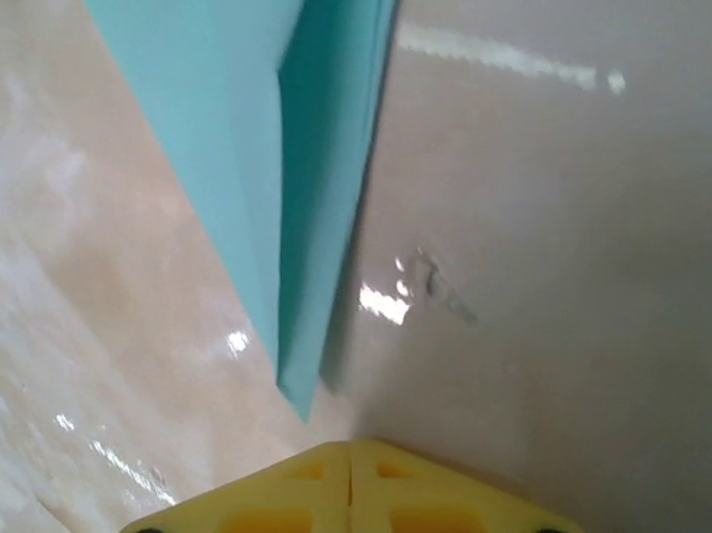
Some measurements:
The along-axis distance from the fingertips to the paper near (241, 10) works out to 1.8 centimetres.
To line the gripper up with the paper, it needs to move 1.6 centimetres to the left.
